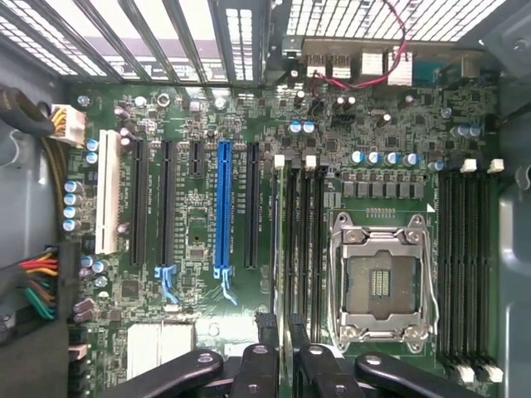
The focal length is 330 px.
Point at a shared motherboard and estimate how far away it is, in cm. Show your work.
Location: (336, 207)
Opposite edges: (74, 240), (495, 240)
Apparent size = 495 - 74 = 421 px
Real size ≈ 31.3 cm
Distance = focal length × real size / apparent size = 330 × 31.3 / 421 = 24.5 cm
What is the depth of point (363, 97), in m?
0.245
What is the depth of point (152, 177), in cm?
24.0
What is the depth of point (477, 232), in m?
0.244
